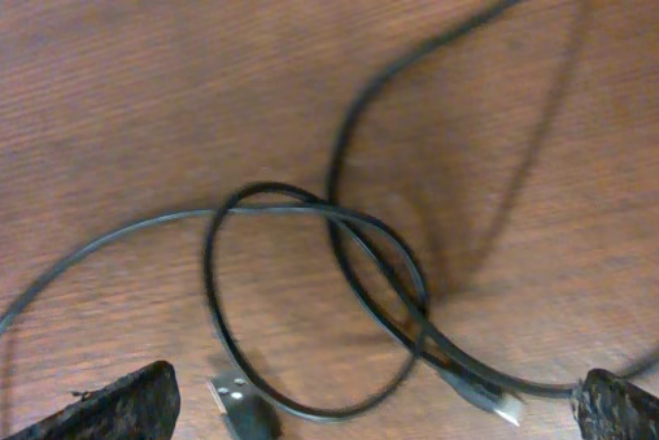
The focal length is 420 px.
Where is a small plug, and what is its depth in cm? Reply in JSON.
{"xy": [483, 393], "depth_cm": 14.0}
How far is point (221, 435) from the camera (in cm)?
15.2
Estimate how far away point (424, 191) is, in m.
0.145
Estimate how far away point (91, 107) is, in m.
0.160
